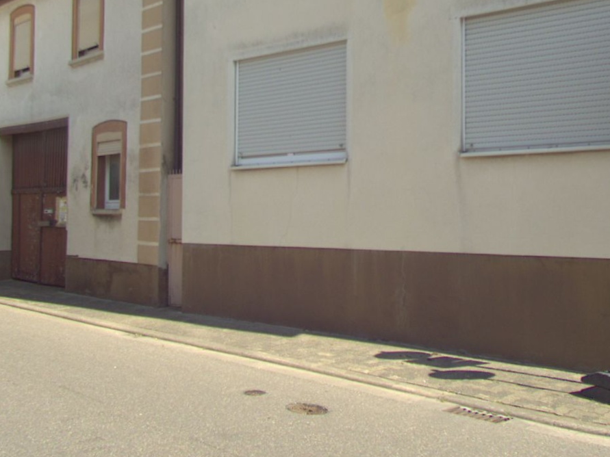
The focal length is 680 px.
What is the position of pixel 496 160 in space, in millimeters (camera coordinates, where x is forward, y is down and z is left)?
(7275, -708, -2038)

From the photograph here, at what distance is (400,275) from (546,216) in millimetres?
1829

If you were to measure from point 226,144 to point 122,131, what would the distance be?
8.98ft

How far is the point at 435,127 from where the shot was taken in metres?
7.69

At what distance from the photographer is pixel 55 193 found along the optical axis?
13751 millimetres

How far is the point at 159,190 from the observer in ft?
35.5

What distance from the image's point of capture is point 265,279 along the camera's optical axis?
368 inches

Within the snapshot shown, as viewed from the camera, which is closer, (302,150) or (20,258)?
(302,150)

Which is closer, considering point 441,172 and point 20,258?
point 441,172

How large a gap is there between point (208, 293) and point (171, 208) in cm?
169

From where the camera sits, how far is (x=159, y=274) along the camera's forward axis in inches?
424

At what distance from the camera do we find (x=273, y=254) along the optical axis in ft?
30.3

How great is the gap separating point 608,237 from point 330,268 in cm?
331

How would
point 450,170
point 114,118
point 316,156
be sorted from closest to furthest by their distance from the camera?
point 450,170 → point 316,156 → point 114,118

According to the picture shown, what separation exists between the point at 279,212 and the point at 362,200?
4.31 feet

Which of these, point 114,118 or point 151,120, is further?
point 114,118

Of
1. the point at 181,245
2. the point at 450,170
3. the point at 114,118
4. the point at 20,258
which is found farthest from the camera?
the point at 20,258

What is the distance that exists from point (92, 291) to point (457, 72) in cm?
768

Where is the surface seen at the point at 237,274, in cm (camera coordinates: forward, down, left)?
(962, 63, 96)

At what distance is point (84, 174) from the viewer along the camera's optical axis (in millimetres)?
12383

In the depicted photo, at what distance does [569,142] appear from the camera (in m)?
6.85

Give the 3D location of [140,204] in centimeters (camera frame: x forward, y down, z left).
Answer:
(1111, -37, 269)

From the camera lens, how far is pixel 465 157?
745 centimetres
